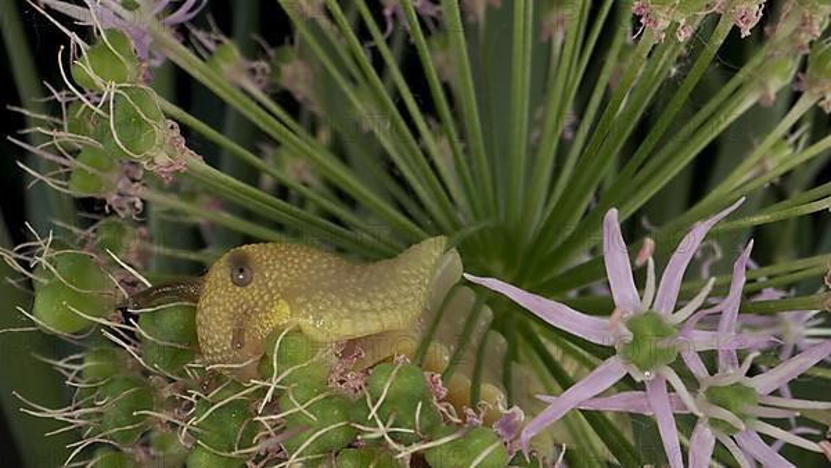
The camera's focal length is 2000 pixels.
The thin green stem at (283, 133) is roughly 0.1 centimeters across.
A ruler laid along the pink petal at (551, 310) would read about 1.1 centimeters.
